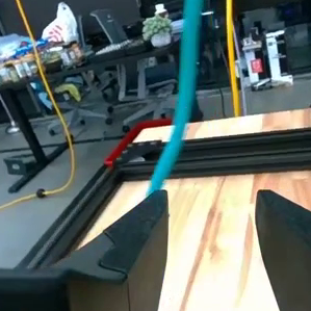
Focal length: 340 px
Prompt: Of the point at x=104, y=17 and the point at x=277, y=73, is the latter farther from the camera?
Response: Yes

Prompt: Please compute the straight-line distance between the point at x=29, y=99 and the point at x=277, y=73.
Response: That's roughly 2.61 meters.

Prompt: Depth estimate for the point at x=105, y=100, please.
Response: The camera is 3.57 meters from the point at x=105, y=100.

